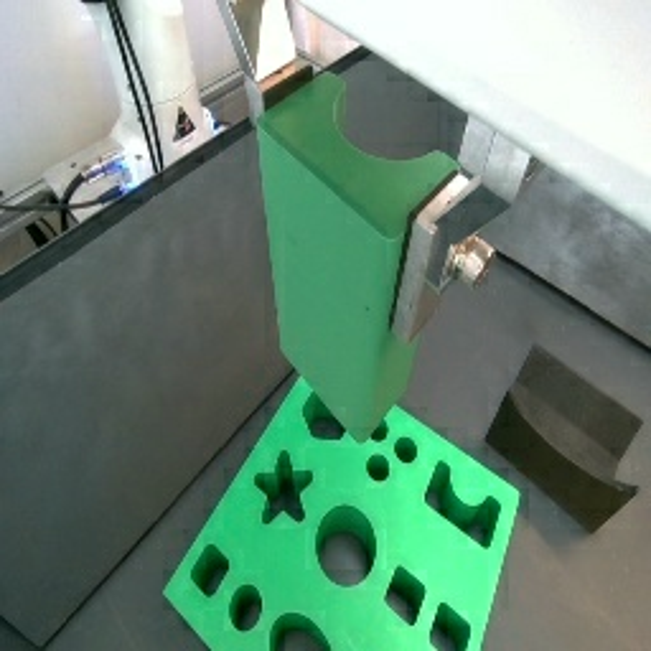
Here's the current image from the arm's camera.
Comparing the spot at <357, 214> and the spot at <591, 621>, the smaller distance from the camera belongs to the spot at <357, 214>.
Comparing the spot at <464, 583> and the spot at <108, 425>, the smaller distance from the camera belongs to the spot at <464, 583>.
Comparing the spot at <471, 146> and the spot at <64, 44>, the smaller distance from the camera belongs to the spot at <471, 146>.
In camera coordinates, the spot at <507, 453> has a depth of 0.43 m.
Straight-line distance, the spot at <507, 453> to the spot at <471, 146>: 0.40 m.
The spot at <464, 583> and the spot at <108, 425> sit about 0.34 m from each other.
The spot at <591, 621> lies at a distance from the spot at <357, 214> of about 0.40 m.
